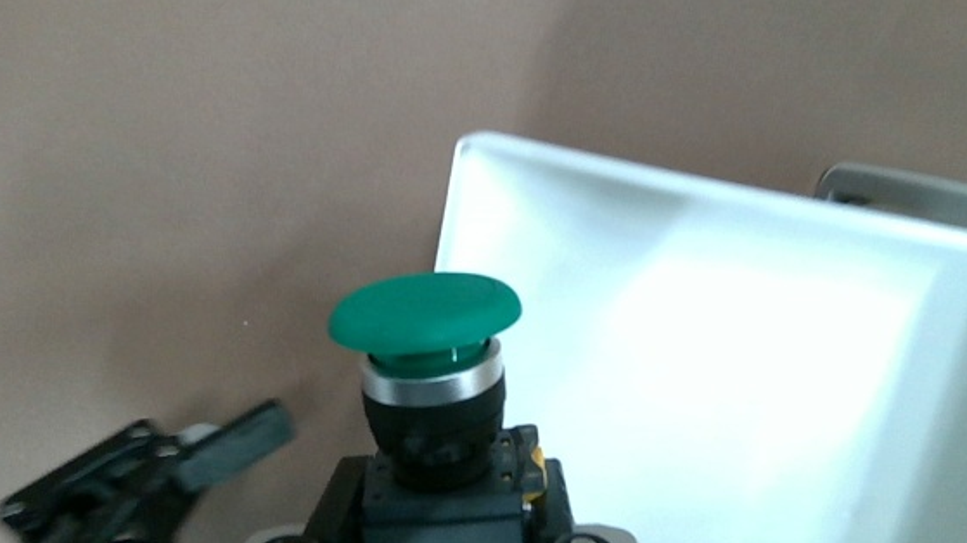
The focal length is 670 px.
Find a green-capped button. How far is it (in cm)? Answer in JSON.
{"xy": [422, 324], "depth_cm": 13.2}
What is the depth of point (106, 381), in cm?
33.8
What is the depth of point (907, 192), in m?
0.31
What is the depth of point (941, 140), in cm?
32.6
